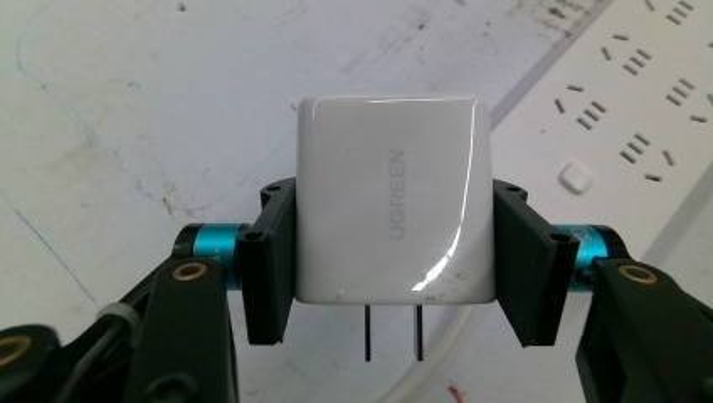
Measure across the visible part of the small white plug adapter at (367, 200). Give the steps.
Physical size ≈ 4.9 cm
Opposite edges: (298, 200), (491, 200)
Apparent size = 491 − 298 = 193 px
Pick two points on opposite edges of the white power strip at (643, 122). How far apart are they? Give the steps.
Physical size ≈ 8.7 cm
Opposite edges: (565, 55), (705, 175)
Apparent size = √((705 − 565)² + (175 − 55)²) = 184 px
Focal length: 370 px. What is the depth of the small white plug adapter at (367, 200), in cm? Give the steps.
Distance = focal length × physical size ÷ apparent size = 370 × 4.9 ÷ 193 = 9.4 cm
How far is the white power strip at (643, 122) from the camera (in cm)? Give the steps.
Distance = focal length × physical size ÷ apparent size = 370 × 8.7 ÷ 184 = 17.5 cm
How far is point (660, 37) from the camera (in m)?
0.191
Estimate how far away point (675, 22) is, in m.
0.193
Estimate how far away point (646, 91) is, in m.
0.182
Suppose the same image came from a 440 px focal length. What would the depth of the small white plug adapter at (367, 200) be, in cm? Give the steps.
Distance = focal length × physical size ÷ apparent size = 440 × 4.9 ÷ 193 = 11.2 cm
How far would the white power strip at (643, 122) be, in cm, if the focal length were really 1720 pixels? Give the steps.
Distance = focal length × physical size ÷ apparent size = 1720 × 8.7 ÷ 184 = 81.3 cm
